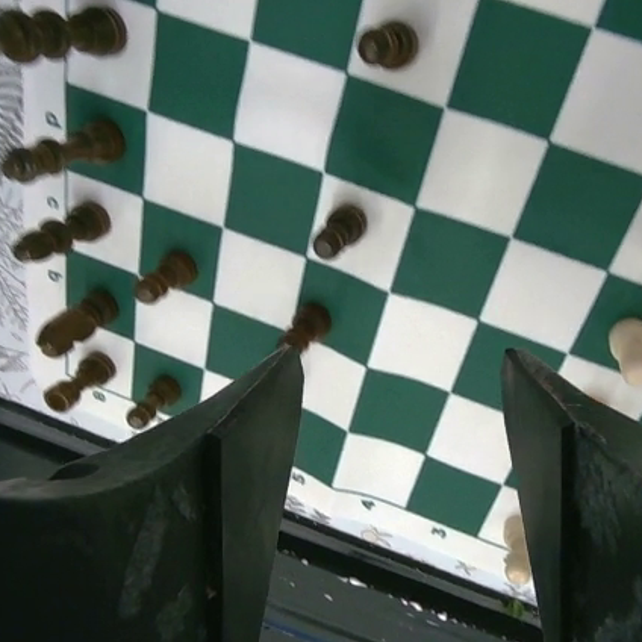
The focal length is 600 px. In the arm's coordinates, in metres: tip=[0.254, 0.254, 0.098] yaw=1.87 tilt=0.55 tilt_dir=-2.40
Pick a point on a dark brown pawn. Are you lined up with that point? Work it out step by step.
Dark brown pawn: pixel (97, 368)
Spot straight below the gripper: (456, 257)
Error right in the picture ≈ -0.173 m
Error up in the picture ≈ -0.066 m
Picture right, in the arm's axes = (cos(yaw), sin(yaw)) = (cos(1.87), sin(1.87)) = (-0.295, 0.956)
Picture up, in the arm's axes = (-sin(yaw), cos(yaw)) = (-0.956, -0.295)
Move = error right × picture right + error up × picture up = -0.173 × (-0.295, 0.956) + (-0.066) × (-0.956, -0.295) = (0.114, -0.146) m
New position = tip + move = (0.254, 0.254) + (0.114, -0.146) = (0.368, 0.108) m
Distance to move = √(0.114² + (-0.146)²) = 0.185 m
Lined up (within 0.02 m)? 0.185 ≥ 0.02, so no
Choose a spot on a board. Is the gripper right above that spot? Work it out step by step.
Board: pixel (517, 164)
Spot straight below the gripper: (456, 257)
Error right in the picture ≈ 0.021 m
Error up in the picture ≈ 0.037 m
Picture right, in the arm's axes = (cos(yaw), sin(yaw)) = (cos(1.87), sin(1.87)) = (-0.295, 0.956)
Picture up, in the arm's axes = (-sin(yaw), cos(yaw)) = (-0.956, -0.295)
Move = error right × picture right + error up × picture up = 0.021 × (-0.295, 0.956) + 0.037 × (-0.956, -0.295) = (-0.042, 0.009) m
New position = tip + move = (0.254, 0.254) + (-0.042, 0.009) = (0.212, 0.263) m
Distance to move = √((-0.042)² + 0.009²) = 0.043 m
Lined up (within 0.02 m)? 0.043 ≥ 0.02, so no
